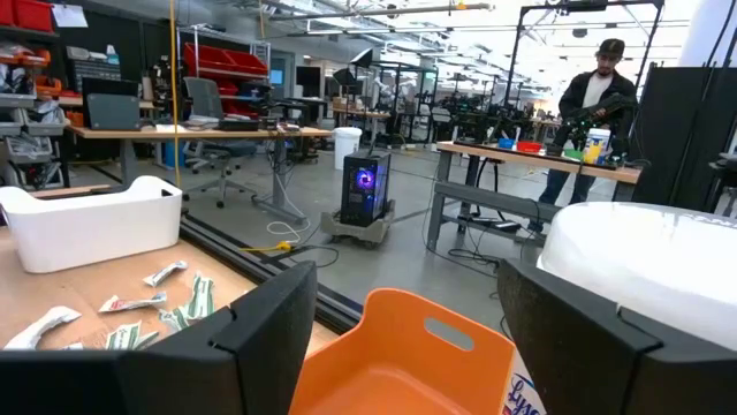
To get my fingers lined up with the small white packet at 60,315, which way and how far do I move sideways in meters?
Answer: Relative to the jaws, the side-to-side position of the small white packet at 60,315 is 0.321 meters left.
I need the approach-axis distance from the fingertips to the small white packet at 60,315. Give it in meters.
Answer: Ignoring sideways offset, the small white packet at 60,315 is ahead of the fingertips along the tool axis by 0.210 meters.
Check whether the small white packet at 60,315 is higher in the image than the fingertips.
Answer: No.
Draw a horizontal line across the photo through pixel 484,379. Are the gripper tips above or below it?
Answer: The gripper tips appear above pixel 484,379 in the photo.
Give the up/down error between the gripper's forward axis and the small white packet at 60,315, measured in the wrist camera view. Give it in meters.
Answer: Seen from the wrist camera, the small white packet at 60,315 sits off the gripper axis vertically, at 0.173 meters down.
